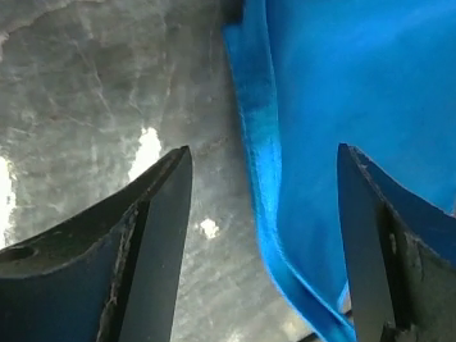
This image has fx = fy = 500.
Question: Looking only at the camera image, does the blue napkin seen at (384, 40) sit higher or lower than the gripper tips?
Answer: higher

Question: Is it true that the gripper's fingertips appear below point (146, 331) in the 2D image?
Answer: no

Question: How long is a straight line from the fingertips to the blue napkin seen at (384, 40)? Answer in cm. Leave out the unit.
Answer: 8.6

